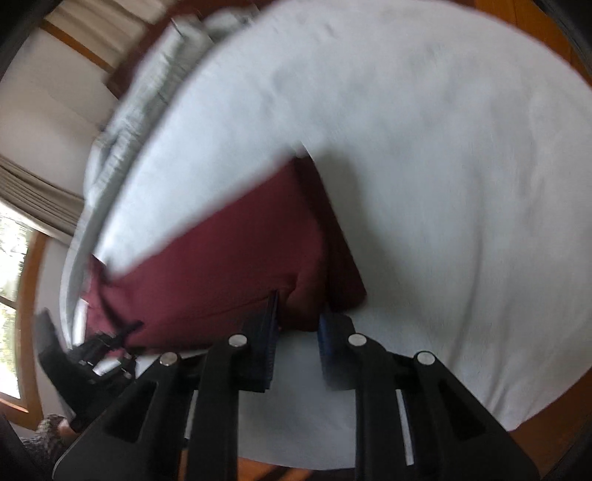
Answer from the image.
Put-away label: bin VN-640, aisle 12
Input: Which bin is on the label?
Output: Bin VN-640
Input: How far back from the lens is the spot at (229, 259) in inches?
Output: 7.4 inches.
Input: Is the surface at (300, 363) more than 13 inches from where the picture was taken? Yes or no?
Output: No.
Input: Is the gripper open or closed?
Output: The gripper looks mostly closed, with its black fingers pinching the dark red fabric.
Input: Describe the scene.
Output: A black gripper is holding a piece of dark red cloth over a white surface that looks like a bed. Another black gripper-like device is at the left, near the far end of the cloth, with part of a hand below it. A wood-framed window lets in daylight on the left, and some wooden flooring shows at the edges.
